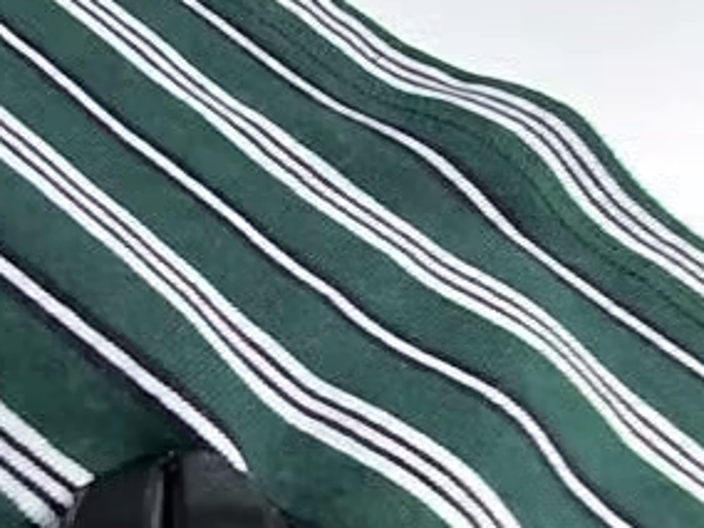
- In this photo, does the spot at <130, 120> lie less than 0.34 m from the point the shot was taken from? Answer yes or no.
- Yes.
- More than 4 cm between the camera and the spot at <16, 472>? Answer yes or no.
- Yes.
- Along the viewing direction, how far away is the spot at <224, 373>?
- Approximately 11.0 cm.
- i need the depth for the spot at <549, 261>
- Approximately 15.7 cm.
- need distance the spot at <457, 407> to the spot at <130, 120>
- Approximately 7.8 cm.
